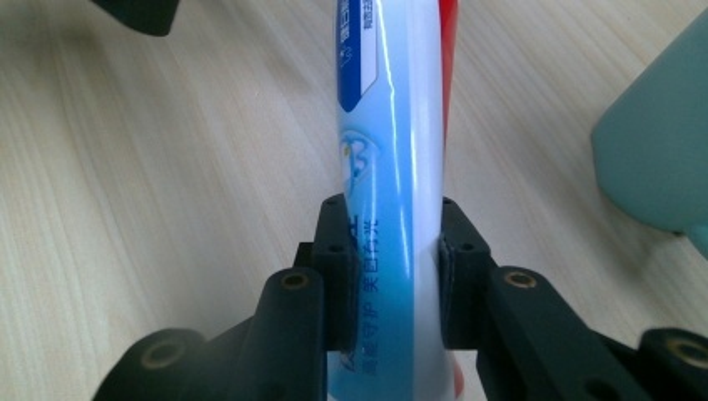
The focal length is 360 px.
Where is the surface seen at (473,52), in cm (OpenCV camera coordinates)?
(6.8, -8.3, 20.4)

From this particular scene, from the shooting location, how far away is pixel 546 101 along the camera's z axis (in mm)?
193

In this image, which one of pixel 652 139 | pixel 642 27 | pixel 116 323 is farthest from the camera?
pixel 642 27

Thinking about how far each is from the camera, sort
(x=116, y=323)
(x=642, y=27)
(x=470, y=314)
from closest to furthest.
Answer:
(x=470, y=314) → (x=116, y=323) → (x=642, y=27)

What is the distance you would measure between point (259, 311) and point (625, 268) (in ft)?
0.58

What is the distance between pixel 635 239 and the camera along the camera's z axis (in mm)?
170

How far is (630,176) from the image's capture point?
0.16m

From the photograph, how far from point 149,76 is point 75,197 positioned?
77 mm

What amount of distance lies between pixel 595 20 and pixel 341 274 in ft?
0.75

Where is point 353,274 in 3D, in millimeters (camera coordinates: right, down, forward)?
(0, 16, 79)

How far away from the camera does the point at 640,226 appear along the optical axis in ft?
0.56

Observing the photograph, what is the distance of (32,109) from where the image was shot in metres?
0.20

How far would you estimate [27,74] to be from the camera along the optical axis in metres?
0.21

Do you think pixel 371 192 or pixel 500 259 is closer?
pixel 371 192

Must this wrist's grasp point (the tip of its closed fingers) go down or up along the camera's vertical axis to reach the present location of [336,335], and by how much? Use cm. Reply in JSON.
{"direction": "down", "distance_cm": 2.3}

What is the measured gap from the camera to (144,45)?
0.697 ft

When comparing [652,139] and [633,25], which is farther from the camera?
[633,25]

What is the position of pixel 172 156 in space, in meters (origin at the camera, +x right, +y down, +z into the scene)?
(-0.094, -0.023, 0.189)

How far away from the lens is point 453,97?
0.639ft

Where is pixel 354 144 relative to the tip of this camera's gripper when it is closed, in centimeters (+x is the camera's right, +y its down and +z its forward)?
(-0.8, -1.9, -2.8)

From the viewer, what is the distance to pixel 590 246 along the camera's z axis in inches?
6.69

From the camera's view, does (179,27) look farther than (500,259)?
Yes

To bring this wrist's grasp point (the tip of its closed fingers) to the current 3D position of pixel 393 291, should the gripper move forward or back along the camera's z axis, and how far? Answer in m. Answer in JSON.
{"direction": "back", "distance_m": 0.032}

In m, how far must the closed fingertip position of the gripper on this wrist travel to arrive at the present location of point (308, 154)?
0.09

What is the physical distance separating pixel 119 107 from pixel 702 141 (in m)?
0.26

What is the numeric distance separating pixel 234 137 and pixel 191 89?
4.1 centimetres
